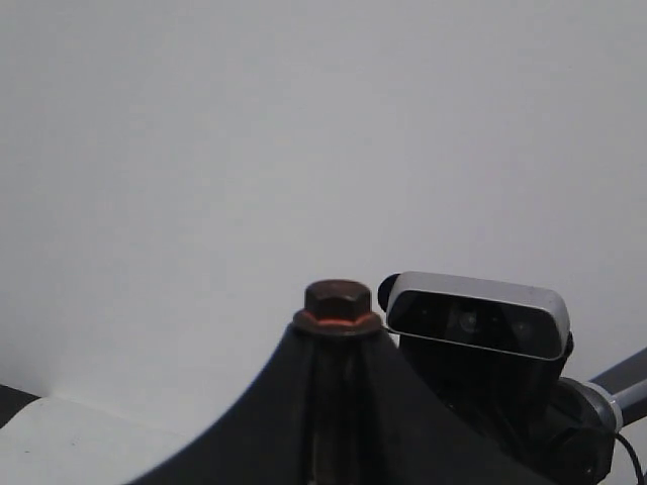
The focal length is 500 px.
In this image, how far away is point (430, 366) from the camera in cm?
22.4

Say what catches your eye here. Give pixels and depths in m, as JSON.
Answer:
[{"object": "copper bolt", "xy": [338, 304], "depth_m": 0.111}]

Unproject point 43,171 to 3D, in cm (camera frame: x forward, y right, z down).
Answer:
(60.5, -33.7, -6.0)

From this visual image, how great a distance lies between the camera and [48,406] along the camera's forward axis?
0.694 metres

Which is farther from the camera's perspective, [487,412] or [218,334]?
[218,334]

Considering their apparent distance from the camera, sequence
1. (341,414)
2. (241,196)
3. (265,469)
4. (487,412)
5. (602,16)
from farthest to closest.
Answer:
(241,196)
(602,16)
(487,412)
(341,414)
(265,469)

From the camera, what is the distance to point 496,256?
532mm

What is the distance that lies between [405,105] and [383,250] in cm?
15.8

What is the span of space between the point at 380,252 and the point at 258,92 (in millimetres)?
220

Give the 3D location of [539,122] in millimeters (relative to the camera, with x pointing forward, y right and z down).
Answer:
(493, 211, -96)

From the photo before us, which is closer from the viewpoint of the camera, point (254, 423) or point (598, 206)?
point (254, 423)

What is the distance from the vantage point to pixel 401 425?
75 millimetres

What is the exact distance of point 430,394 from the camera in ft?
0.278

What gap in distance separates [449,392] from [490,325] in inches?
1.29

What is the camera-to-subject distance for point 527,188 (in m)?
0.510

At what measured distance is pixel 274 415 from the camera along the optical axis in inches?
3.04

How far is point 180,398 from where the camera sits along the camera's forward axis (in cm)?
65.3

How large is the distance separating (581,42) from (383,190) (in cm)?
23.0
